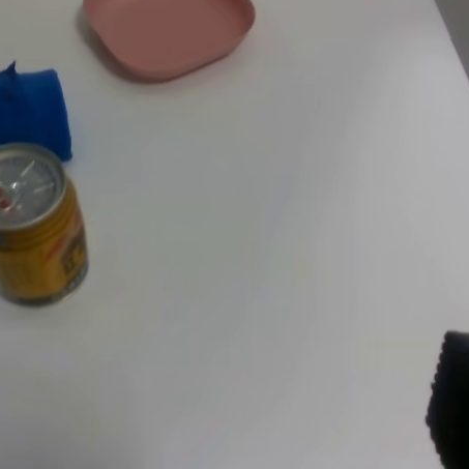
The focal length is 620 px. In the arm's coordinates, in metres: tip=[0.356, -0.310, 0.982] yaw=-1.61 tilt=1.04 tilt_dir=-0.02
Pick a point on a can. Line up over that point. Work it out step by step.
Can: at (26, 225)
Spot straight below the gripper: below the image
Offset right in the image ~ -0.084 m
Offset up in the image ~ 0.160 m
Image right, in the arm's axes = (cos(yaw), sin(yaw)) = (cos(-1.61), sin(-1.61)) = (-0.039, -0.999)
Image up, in the arm's axes = (-sin(yaw), cos(yaw)) = (0.999, -0.039)
Move = offset right * image right + offset up * image up = -0.084 * (-0.039, -0.999) + 0.160 * (0.999, -0.039) = (0.163, 0.078) m
New position = tip + move = (0.356, -0.310) + (0.163, 0.078) = (0.519, -0.232) m
Length of the move = sqrt(0.163**2 + 0.078**2) = 0.181 m
Lined up to begin with (within 0.02 m)? 0.181 >= 0.02, so no
